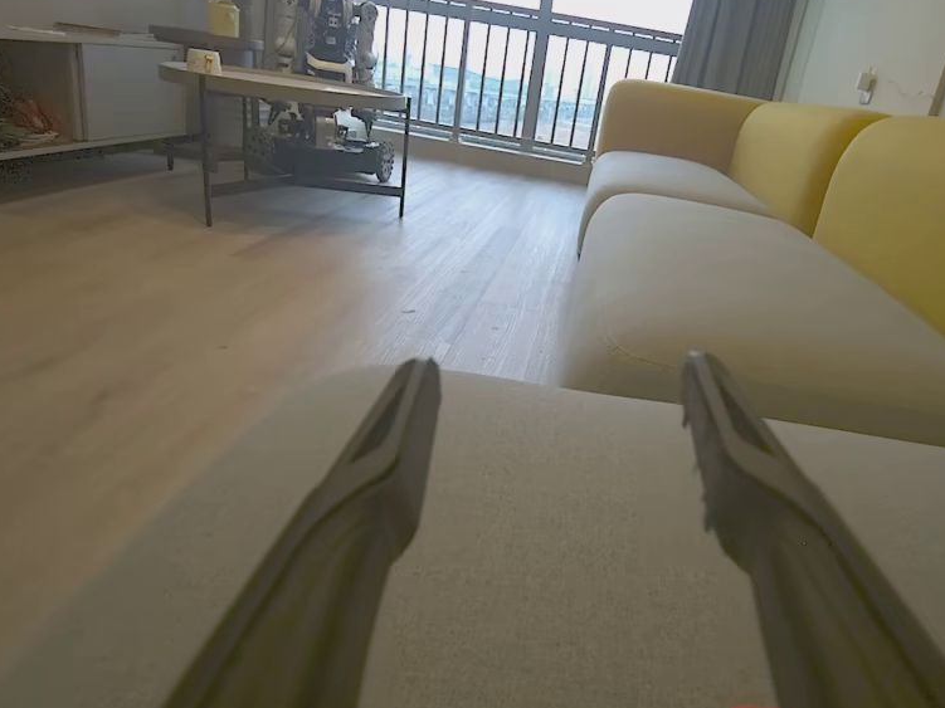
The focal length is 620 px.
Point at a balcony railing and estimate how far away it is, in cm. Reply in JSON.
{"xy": [508, 69], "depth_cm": 358.1}
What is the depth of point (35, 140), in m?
1.86
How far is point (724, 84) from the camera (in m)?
3.39
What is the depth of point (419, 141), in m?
3.61
